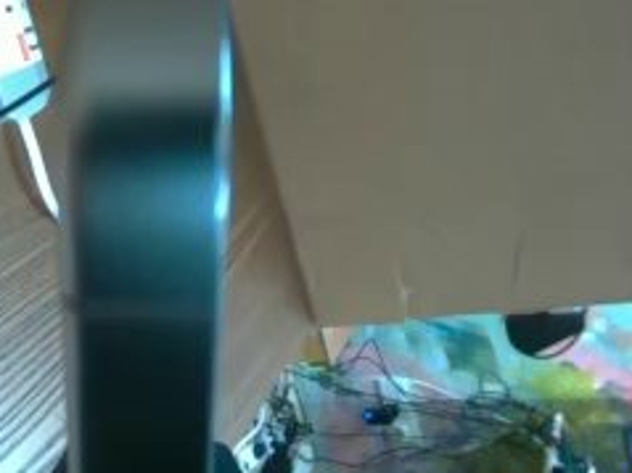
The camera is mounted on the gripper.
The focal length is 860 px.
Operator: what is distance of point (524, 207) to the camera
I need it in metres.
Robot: 0.899m.
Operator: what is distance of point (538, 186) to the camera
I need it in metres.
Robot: 0.885m.
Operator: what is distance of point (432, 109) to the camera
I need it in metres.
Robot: 0.881m.
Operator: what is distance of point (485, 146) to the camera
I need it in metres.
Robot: 0.883m.
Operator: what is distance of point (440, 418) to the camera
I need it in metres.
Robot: 2.653m.
